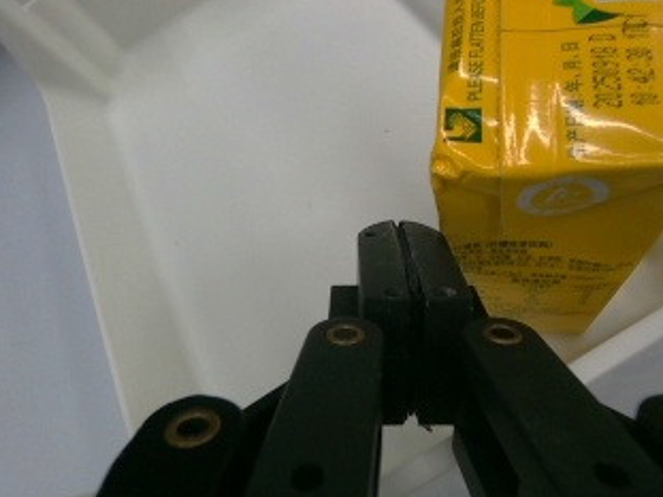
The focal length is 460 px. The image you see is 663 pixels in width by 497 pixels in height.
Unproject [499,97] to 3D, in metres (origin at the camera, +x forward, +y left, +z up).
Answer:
(0.090, -0.034, 0.030)

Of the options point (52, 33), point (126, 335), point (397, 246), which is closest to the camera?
point (397, 246)

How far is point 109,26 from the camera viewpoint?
0.272m

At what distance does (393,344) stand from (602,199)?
0.050m

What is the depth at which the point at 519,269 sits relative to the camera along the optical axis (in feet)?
0.328

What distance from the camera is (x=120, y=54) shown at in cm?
28.3

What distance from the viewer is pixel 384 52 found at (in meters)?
0.229

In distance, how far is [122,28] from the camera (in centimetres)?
27.6

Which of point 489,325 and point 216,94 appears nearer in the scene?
point 489,325

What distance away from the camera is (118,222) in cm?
22.5

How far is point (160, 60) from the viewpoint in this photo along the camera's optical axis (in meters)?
0.278

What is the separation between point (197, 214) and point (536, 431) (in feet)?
0.654

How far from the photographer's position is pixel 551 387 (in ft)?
0.196

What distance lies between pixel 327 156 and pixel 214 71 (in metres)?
0.095

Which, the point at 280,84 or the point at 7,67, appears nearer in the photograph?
the point at 280,84

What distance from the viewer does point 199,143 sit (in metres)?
0.244

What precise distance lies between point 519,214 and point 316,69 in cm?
17.4

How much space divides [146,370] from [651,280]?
19.0 centimetres

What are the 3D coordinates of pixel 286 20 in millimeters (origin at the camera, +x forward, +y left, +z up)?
(259, 24, 127)

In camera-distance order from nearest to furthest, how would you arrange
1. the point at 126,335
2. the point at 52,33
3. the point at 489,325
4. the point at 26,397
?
the point at 489,325
the point at 126,335
the point at 26,397
the point at 52,33

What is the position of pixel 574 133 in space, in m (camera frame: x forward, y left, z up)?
(0.082, -0.045, 0.021)

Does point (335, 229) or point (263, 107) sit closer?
point (335, 229)

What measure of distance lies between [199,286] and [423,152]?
0.379 feet
